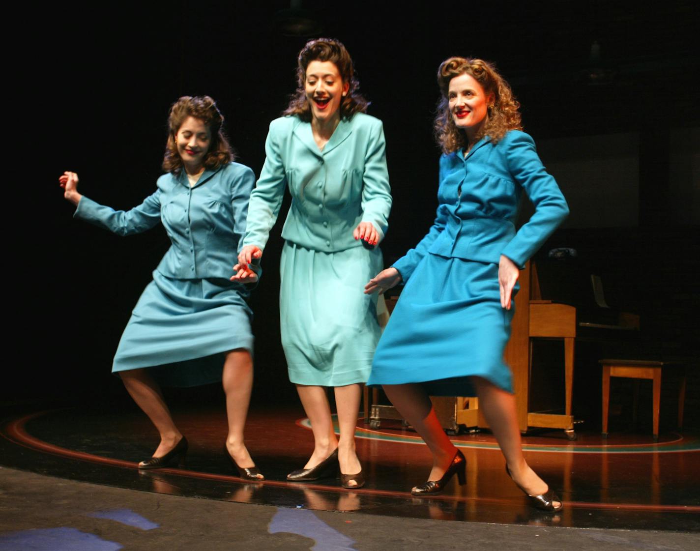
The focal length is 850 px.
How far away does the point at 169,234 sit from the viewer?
10.8 feet

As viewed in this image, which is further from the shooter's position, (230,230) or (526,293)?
(526,293)

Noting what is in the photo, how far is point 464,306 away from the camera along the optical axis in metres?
2.55

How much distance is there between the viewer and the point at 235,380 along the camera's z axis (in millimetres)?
3031

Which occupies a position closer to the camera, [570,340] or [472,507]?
[472,507]

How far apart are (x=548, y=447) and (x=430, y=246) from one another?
196 centimetres

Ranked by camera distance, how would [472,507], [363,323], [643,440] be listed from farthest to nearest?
[643,440], [363,323], [472,507]

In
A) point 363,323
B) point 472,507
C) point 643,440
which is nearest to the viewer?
point 472,507

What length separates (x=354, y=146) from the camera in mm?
3012

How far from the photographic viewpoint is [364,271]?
2.98 meters

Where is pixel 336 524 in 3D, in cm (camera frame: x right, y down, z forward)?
(-3, 65, 222)

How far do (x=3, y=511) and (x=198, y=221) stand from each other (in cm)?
127

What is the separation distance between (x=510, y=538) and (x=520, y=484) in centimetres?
42

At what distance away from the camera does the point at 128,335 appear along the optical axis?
314cm

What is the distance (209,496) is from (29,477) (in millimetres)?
714

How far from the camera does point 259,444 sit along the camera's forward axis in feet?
13.2

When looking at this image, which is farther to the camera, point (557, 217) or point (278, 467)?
point (278, 467)

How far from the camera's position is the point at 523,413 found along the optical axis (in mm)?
4883

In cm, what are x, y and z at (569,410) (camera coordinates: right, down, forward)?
(124, 76, 482)

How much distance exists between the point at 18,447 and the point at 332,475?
4.91 feet

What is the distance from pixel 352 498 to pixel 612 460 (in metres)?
1.69

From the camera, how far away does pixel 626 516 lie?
2.39m

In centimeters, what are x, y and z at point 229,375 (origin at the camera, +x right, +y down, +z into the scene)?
(-43, 36, 303)
